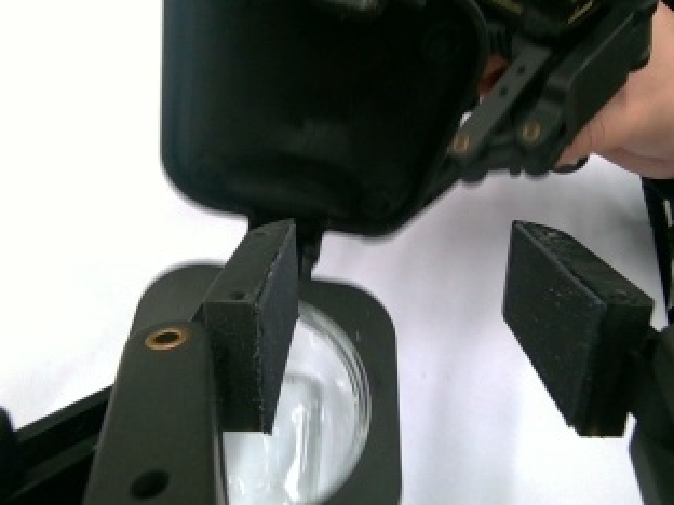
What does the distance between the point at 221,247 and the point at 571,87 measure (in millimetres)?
168

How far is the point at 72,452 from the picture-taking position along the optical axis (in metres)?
0.07

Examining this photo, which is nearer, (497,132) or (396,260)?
(497,132)

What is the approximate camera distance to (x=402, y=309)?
24.3 centimetres

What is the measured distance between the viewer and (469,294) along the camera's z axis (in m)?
0.26

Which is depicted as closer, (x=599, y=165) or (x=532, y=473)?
(x=532, y=473)

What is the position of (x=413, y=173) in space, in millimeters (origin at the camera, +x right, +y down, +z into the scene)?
(21, -22, 129)

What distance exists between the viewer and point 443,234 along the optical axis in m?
0.28

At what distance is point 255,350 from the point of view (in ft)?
0.24

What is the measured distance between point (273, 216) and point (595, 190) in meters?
0.29

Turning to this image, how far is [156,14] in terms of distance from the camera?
317mm

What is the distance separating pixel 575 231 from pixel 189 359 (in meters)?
0.30

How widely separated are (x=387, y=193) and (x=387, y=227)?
13mm

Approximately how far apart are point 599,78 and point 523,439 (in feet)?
0.54

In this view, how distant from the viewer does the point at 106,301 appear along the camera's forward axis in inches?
8.22

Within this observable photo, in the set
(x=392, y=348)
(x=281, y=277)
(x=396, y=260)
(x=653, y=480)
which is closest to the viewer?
(x=653, y=480)

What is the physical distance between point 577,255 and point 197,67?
91 millimetres

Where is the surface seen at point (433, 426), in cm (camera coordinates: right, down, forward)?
(4.4, 8.0, 21.4)

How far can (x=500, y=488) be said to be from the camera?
0.678 ft

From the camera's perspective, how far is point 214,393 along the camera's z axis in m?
0.06

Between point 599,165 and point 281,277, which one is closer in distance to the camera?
point 281,277

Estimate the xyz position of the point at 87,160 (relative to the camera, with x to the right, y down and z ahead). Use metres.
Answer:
(-0.127, -0.047, 0.244)

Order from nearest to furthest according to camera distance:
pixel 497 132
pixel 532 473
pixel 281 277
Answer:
pixel 281 277, pixel 497 132, pixel 532 473
